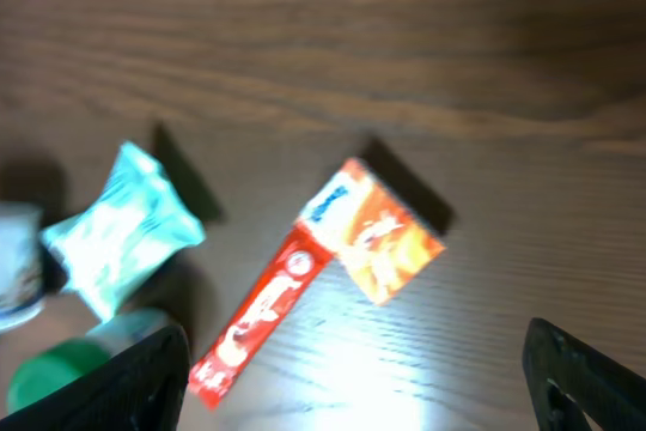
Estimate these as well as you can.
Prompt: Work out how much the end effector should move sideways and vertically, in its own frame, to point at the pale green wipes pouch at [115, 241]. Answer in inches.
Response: left 6.3 in, down 2.2 in

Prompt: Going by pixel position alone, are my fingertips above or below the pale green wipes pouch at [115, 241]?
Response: below

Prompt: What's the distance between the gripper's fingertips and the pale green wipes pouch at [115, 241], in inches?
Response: 9.1 in

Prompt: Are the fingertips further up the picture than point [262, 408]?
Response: yes

